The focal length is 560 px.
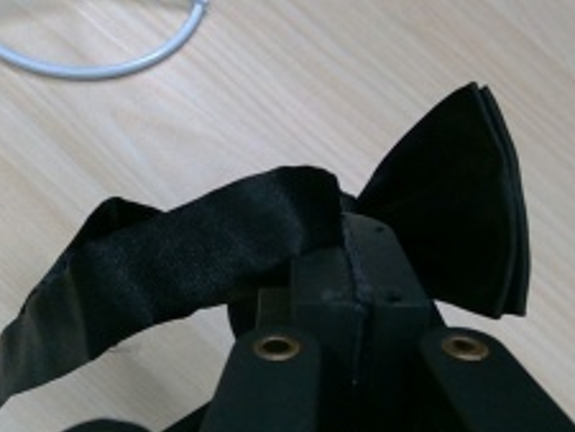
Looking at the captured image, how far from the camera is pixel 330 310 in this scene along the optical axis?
0.080 metres

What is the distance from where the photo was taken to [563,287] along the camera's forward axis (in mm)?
309

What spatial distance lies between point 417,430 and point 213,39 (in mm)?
267

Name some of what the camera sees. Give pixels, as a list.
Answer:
- black bow tie (259, 246)

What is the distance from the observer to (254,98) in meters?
0.296

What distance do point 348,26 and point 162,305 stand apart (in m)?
0.277

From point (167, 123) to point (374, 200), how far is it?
0.498ft

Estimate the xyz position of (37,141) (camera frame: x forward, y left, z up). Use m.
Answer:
(0.257, 0.116, 0.034)

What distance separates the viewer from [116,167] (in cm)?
26.3

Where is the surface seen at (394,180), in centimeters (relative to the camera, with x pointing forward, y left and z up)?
(14.8, -2.9, 0.9)

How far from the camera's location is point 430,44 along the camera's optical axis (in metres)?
0.343

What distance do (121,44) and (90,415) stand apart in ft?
0.593

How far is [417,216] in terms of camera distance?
13.7cm

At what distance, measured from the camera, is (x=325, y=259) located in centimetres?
9.3

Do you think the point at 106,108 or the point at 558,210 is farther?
the point at 558,210

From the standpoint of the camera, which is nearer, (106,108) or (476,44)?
(106,108)

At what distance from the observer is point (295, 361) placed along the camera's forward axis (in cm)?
6.9

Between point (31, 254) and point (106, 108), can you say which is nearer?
point (31, 254)
